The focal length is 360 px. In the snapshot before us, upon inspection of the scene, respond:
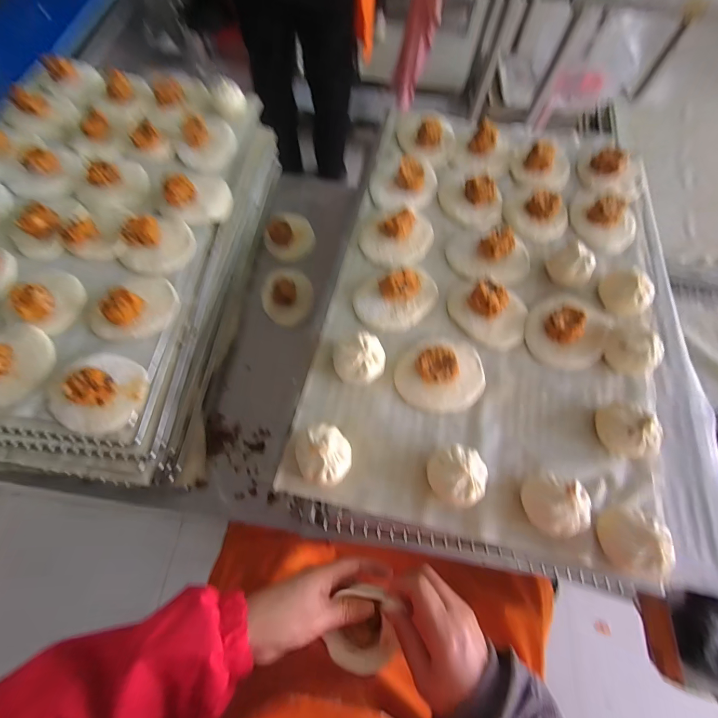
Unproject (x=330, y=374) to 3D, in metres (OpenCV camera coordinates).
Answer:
(-0.033, 0.017, 0.411)

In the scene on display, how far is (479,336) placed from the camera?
0.434 m

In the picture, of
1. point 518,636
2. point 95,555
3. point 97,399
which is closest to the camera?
point 97,399

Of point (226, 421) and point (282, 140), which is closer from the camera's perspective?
point (226, 421)

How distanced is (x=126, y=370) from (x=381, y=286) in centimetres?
31.8

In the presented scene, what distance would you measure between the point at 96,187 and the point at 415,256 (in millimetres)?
468

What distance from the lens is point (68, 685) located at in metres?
0.264

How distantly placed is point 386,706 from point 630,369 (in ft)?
1.394

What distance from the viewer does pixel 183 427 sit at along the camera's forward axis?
47.2 cm

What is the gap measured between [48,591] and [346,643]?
5.066ft

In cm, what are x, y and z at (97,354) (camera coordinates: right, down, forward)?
(-30.7, -0.5, 42.5)

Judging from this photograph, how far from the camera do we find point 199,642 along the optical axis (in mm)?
276

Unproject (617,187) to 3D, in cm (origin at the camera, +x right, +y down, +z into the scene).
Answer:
(37.7, -25.0, 52.8)

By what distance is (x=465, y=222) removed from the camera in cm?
50.0

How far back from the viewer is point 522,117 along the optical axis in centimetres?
156.1

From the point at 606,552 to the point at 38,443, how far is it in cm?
60.7

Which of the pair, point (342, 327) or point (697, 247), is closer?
point (342, 327)

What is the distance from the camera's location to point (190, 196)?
1.679ft

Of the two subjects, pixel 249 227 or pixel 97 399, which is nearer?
pixel 97 399

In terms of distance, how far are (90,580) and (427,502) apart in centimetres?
167.2

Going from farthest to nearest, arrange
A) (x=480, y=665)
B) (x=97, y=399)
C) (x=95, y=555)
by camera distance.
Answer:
(x=95, y=555)
(x=97, y=399)
(x=480, y=665)

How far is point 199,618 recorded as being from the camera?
286mm

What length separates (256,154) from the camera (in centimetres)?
62.1
